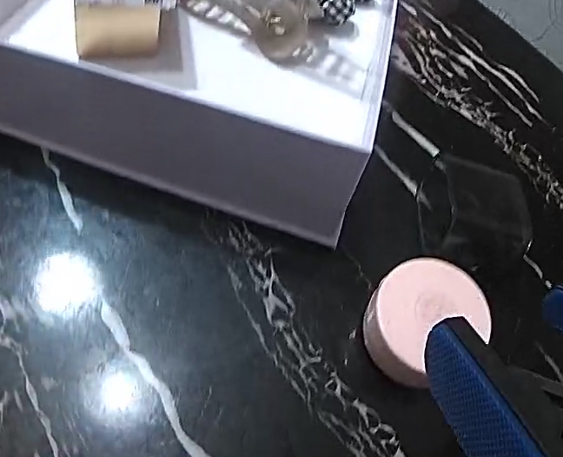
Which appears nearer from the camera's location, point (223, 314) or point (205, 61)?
point (223, 314)

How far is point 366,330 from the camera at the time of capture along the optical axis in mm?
205

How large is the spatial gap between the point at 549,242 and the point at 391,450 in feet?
0.470

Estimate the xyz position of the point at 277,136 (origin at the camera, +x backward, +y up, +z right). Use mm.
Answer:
(-191, 33, -1)

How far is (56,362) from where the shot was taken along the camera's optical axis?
18.0 centimetres

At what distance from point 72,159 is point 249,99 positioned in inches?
3.77

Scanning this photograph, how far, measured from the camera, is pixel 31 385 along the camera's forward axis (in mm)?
173

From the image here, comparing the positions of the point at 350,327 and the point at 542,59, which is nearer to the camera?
the point at 350,327

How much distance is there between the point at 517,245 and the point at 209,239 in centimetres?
13.2

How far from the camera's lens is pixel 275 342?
0.668 feet

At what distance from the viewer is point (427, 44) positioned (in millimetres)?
338

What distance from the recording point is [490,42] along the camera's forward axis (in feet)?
1.179

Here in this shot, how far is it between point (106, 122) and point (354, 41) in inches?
6.93

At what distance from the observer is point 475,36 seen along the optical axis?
360mm

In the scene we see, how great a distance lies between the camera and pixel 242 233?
0.228m

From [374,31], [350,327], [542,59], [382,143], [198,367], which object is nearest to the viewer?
[198,367]

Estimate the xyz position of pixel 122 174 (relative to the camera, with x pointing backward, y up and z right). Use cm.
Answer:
(-23.1, 2.4, -7.1)

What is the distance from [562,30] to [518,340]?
2.363 feet

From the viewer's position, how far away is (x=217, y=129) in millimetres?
195

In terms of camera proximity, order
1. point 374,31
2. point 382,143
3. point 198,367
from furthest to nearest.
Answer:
point 374,31 → point 382,143 → point 198,367

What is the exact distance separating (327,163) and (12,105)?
0.467ft

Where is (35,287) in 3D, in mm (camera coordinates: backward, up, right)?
(-194, -25, -96)
